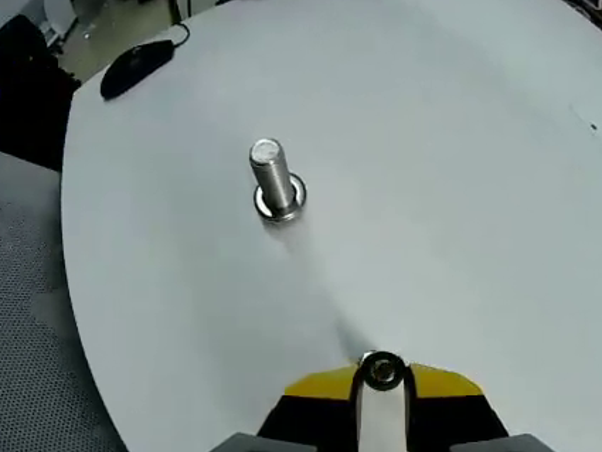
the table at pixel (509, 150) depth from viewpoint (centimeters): 21
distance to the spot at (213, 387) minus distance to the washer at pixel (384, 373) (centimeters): 6
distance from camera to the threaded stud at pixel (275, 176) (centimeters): 16
